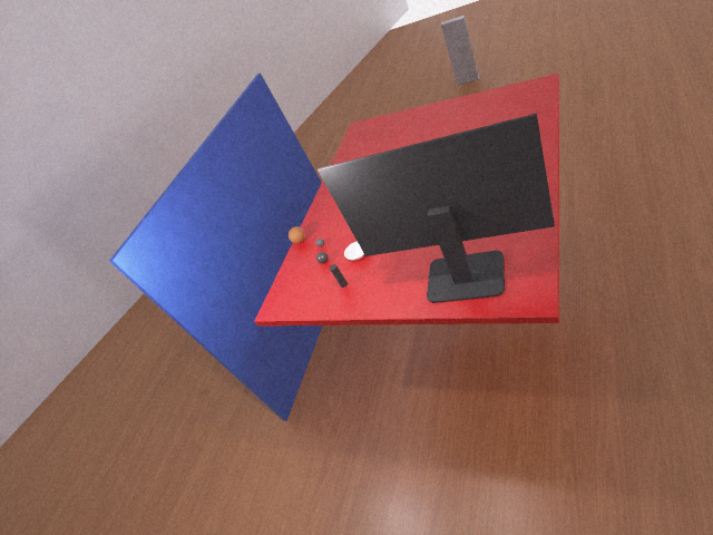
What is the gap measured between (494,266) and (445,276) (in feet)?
0.468

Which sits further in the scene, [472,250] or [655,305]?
[655,305]

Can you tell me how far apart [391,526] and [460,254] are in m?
1.148

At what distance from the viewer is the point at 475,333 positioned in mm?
2192

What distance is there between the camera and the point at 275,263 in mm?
2287

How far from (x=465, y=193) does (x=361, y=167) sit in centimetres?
25.9

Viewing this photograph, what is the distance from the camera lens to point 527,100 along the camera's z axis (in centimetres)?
184.8

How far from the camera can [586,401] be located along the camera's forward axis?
5.862 feet

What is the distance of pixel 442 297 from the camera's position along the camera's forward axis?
132.9cm

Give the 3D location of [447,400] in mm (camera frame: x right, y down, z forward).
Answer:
(394, 578, 2019)

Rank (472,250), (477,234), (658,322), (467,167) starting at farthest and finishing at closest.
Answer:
(658,322) > (472,250) > (477,234) > (467,167)

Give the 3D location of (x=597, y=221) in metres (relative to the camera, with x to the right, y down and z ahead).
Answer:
(1.220, -0.234, 2.353)

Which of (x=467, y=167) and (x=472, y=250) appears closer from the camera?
(x=467, y=167)

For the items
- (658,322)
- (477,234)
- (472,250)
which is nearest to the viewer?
(477,234)

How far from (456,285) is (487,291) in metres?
0.094

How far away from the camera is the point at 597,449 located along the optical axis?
166.2cm

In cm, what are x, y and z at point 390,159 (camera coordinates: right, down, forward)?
(8.0, -25.3, 109.6)

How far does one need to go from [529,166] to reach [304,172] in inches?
66.79

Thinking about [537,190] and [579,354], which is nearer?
[537,190]

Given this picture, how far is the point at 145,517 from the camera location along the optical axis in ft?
7.319

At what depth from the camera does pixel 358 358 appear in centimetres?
237.0

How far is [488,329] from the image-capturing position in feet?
7.149

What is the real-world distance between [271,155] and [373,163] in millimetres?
1323
